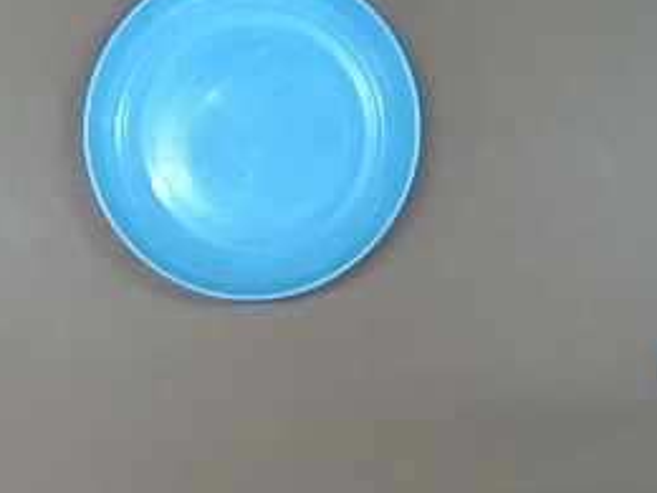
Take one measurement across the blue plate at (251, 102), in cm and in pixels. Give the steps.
Real span ≈ 19.8 cm
Edges: (84, 130), (418, 130)
Span in pixels = 418 - 84 = 334 px
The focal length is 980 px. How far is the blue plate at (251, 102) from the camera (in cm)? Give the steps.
Depth = focal length · real span / span in pixels = 980 · 19.8 / 334 = 58.1 cm
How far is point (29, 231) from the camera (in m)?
0.615
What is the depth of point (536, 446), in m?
0.618
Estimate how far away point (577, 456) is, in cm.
61.8
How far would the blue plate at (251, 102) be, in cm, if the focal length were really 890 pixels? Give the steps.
Depth = focal length · real span / span in pixels = 890 · 19.8 / 334 = 52.8 cm
